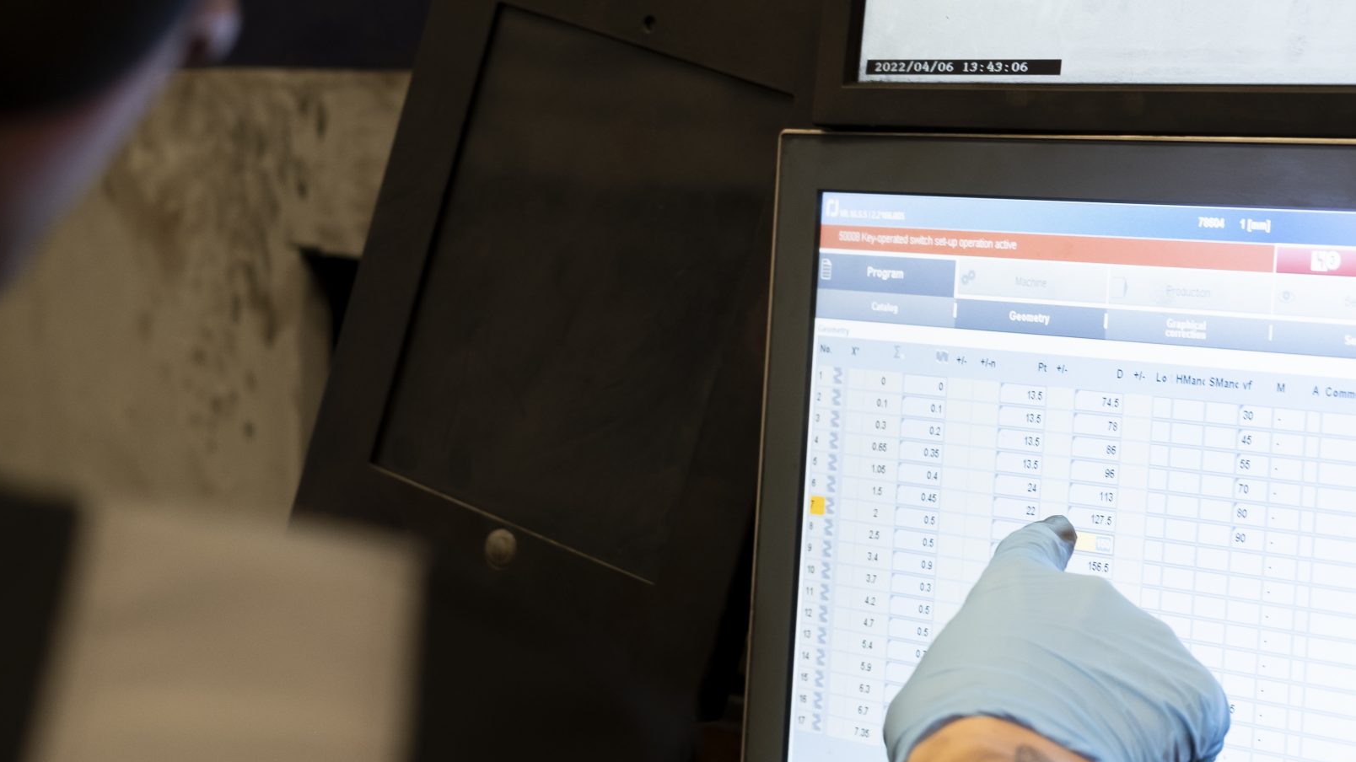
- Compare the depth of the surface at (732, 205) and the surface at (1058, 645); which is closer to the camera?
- the surface at (1058, 645)
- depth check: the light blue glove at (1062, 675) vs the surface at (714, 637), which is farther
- the surface at (714, 637)
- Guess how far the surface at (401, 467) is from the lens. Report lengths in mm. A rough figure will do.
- 967 mm
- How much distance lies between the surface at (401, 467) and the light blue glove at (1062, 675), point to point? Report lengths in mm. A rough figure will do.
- 354 mm
